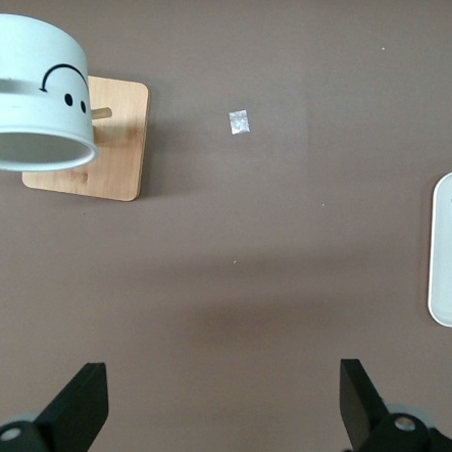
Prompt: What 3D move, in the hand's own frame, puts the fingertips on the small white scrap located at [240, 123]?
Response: Move the gripper 1 centimetre to the left, 16 centimetres up and 39 centimetres forward.

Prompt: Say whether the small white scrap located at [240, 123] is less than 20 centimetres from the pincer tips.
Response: No.

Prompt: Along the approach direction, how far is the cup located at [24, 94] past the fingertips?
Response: Approx. 11 centimetres.

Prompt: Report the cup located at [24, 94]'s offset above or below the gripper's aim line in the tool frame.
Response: The up/down offset of the cup located at [24, 94] from the tool axis, in the gripper's own frame, is 14 centimetres up.

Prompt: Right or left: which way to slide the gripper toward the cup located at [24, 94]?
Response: For the cup located at [24, 94], it's left.

